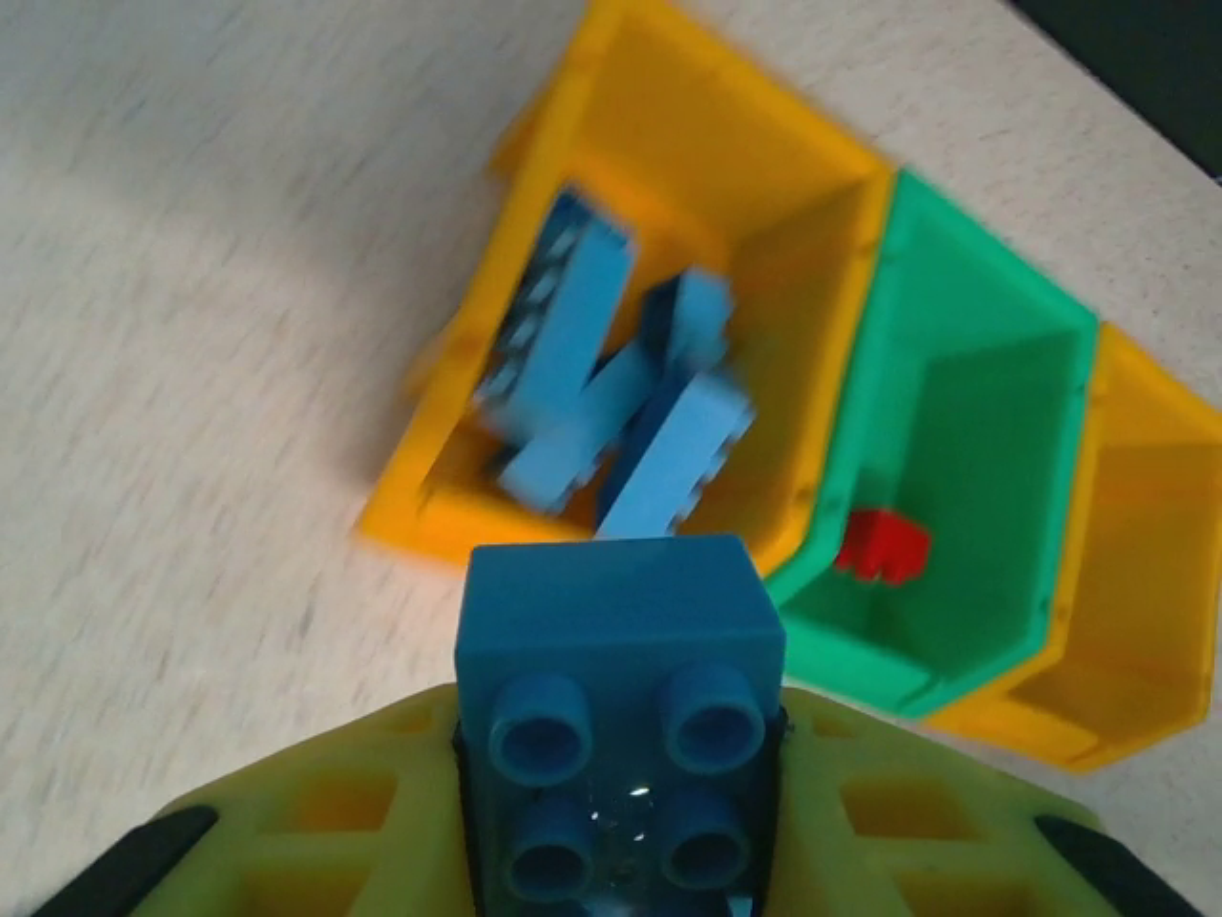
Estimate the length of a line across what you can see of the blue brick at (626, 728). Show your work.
True size ~ 3.3 cm
Endpoints: (460, 736), (781, 722)
Apparent size = sqrt((781 - 460)**2 + (736 - 722)**2) = 321 px
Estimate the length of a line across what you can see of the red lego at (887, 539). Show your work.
True size ~ 2.9 cm
Endpoints: (875, 580), (896, 514)
Apparent size = sqrt((896 - 875)**2 + (580 - 514)**2) = 69 px
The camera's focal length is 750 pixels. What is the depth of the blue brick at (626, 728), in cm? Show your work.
Distance = focal length * true size / apparent size = 750 * 3.3 / 321 = 7.7 cm
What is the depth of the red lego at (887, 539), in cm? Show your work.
Distance = focal length * true size / apparent size = 750 * 2.9 / 69 = 31.5 cm
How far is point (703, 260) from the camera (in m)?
0.312
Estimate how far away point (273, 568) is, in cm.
23.5
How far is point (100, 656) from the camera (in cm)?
21.3
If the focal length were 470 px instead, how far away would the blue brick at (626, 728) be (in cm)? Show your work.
Distance = focal length * true size / apparent size = 470 * 3.3 / 321 = 4.8 cm
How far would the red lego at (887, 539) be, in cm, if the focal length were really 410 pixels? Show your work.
Distance = focal length * true size / apparent size = 410 * 2.9 / 69 = 17.2 cm
